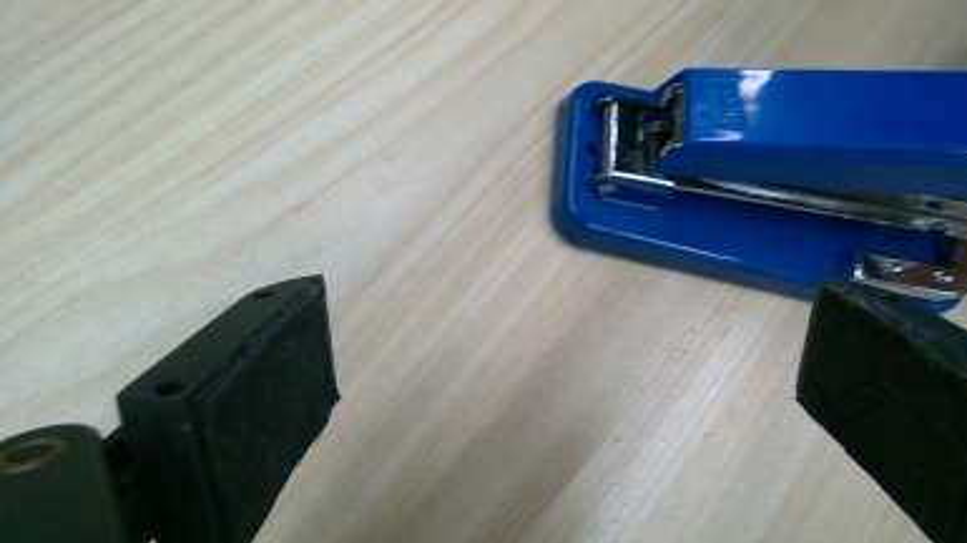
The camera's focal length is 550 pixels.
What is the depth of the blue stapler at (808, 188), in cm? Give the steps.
Real size ≈ 6.0 cm
Edge pixels: (806, 294), (811, 71)
Size in the image = sqrt((811 - 806)^2 + (294 - 71)^2) = 223 px
Distance from the camera = focal length * real size / size in the image = 550 * 6.0 / 223 = 14.8 cm
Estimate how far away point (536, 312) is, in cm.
14.3
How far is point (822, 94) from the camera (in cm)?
13.0
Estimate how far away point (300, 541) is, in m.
0.116
